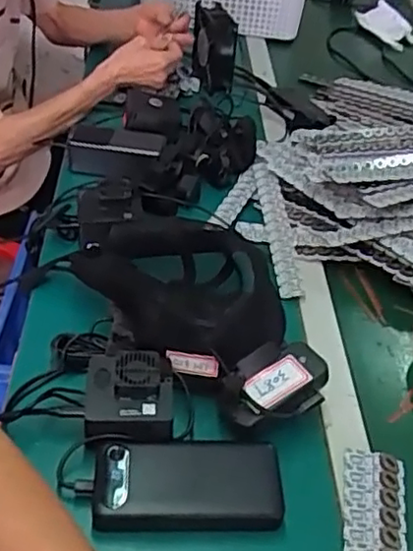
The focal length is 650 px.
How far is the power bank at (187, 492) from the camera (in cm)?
55.1
